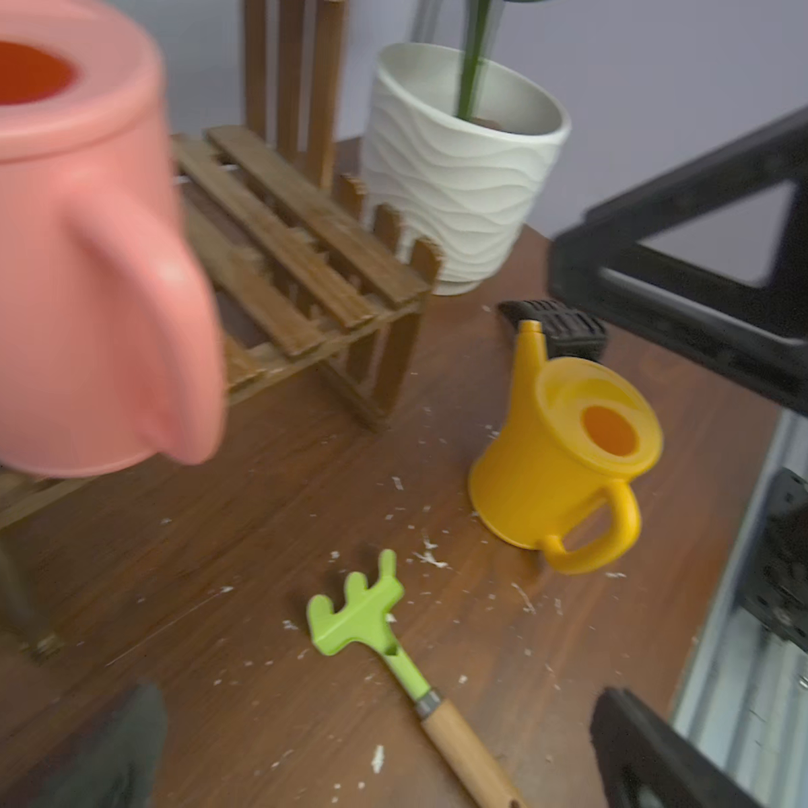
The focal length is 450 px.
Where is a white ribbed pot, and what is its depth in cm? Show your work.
Location: (460, 175)
Endpoints: (366, 129), (529, 209)
Apparent size = sqrt((529 - 366)^2 + (209 - 129)^2) = 182 px
Physical size: about 18.6 cm
Distance = focal length * physical size / apparent size = 450 * 18.6 / 182 = 46.0 cm
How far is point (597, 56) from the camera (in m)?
0.615
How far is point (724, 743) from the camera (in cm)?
32.1
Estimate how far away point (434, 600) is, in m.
0.343
